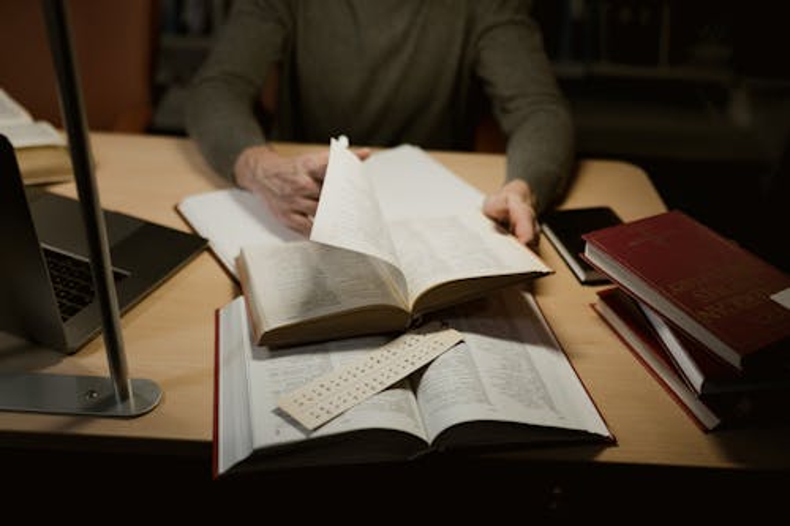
point (15, 319) to the open book at (413, 409) straight line = 39cm
camera depth of the open book at (413, 409) = 99cm
point (730, 299) depth from viewpoint = 106cm
